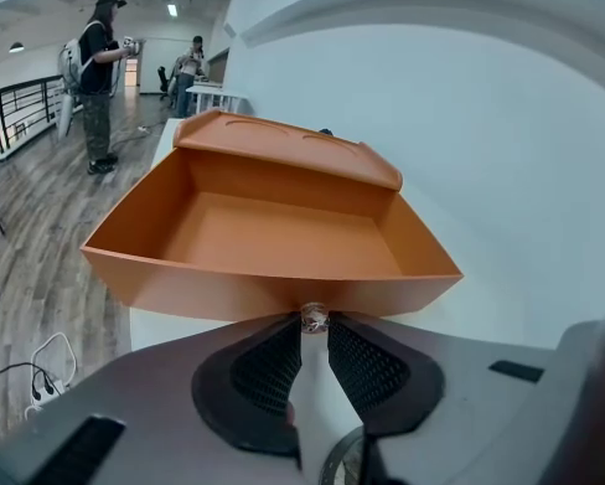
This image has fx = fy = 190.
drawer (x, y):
(263, 233)
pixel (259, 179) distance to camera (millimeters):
182
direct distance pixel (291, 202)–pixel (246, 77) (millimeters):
2568
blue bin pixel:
No blue bin visible.
